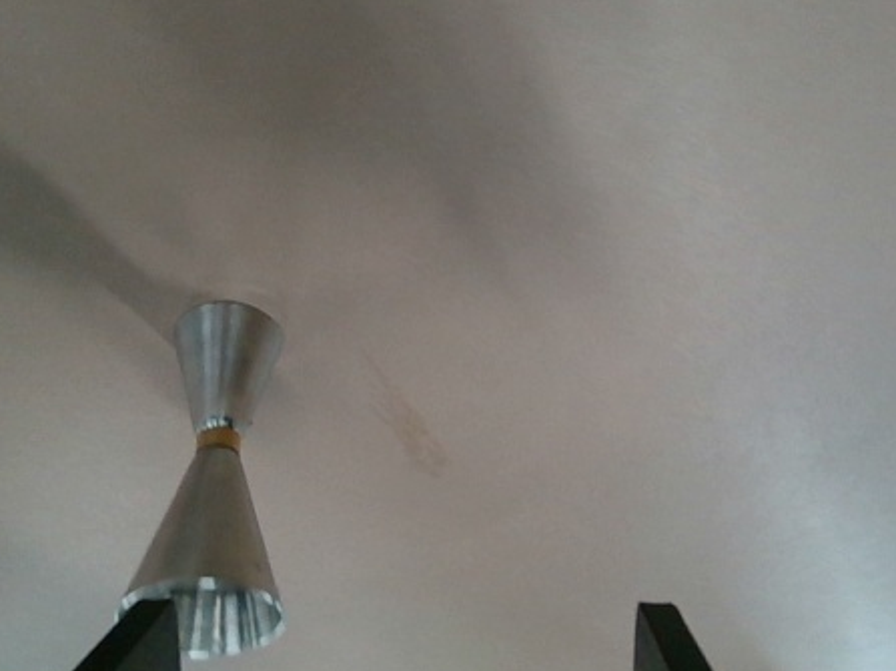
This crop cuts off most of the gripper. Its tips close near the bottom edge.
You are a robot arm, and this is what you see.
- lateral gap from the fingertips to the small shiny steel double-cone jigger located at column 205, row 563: Left 5.9 cm.
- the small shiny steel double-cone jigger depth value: 21.5 cm.
